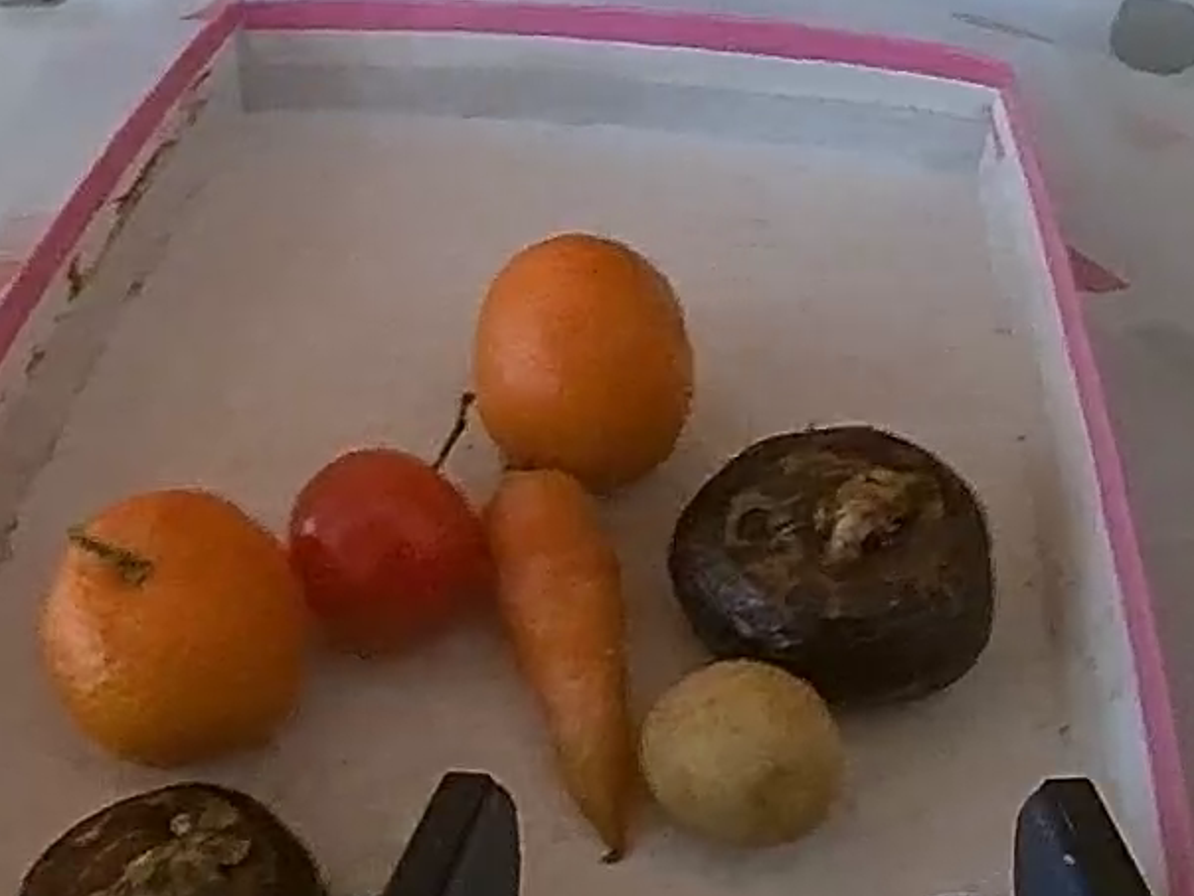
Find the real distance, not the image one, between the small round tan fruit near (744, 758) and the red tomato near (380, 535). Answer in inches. 2.4in
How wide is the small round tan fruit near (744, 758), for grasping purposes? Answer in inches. 1.0in
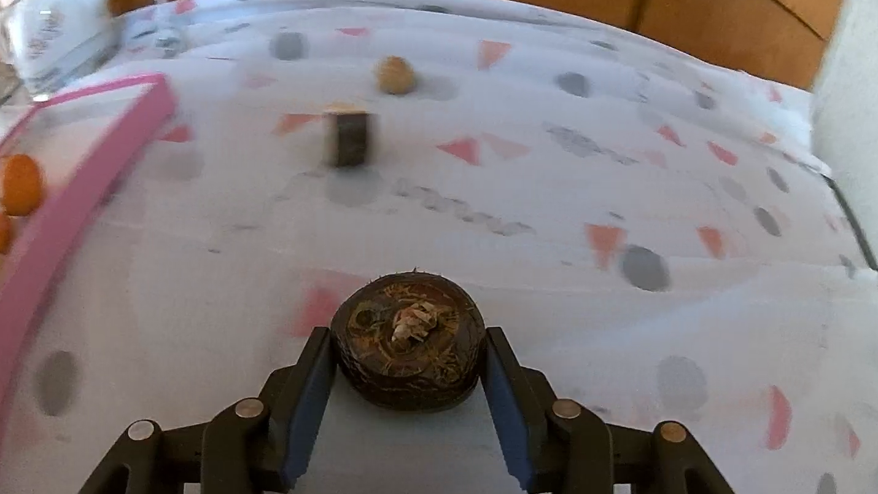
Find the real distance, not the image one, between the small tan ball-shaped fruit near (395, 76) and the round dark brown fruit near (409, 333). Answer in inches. 7.5in
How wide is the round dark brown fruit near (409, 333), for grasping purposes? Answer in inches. 1.7in
